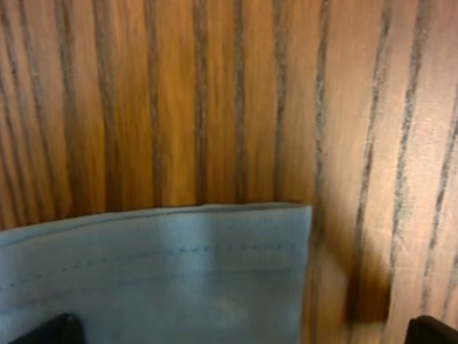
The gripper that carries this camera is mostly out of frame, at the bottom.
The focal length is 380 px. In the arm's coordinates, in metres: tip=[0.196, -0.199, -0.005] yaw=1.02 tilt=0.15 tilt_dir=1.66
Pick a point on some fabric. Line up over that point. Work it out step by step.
Fabric: pixel (178, 280)
Going straight down, the gripper lands at: (240, 321)
Gap right in the image ≈ -0.015 m
Gap up in the image ≈ 0.013 m
Image right, in the arm's axes = (cos(yaw), sin(yaw)) = (cos(1.02), sin(1.02)) = (0.523, 0.852)
Image up, in the arm's axes = (-sin(yaw), cos(yaw)) = (-0.852, 0.523)
Move = gap right × image right + gap up × image up = -0.015 × (0.523, 0.852) + 0.013 × (-0.852, 0.523) = (-0.019, -0.006) m
Goal = tip + move = (0.196, -0.199) + (-0.019, -0.006) = (0.177, -0.205) m
Length of the move = √((-0.019)² + (-0.006)²) = 0.01992 m
Lined up before the move (within 0.02 m)? 0.01992 < 0.02, so yes
